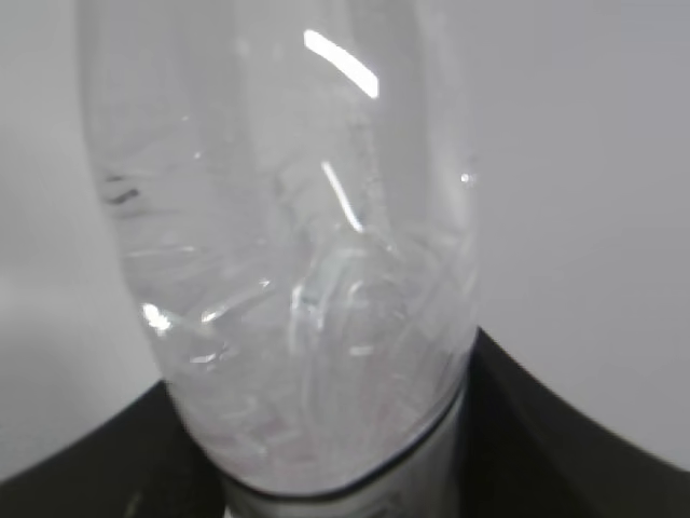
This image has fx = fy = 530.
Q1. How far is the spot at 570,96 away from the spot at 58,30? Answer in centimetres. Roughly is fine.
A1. around 28 centimeters

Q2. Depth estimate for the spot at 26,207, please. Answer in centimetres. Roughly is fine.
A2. around 23 centimeters

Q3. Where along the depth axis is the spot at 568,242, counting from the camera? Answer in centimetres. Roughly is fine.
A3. around 31 centimeters

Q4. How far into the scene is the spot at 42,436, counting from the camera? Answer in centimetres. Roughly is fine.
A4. around 23 centimeters

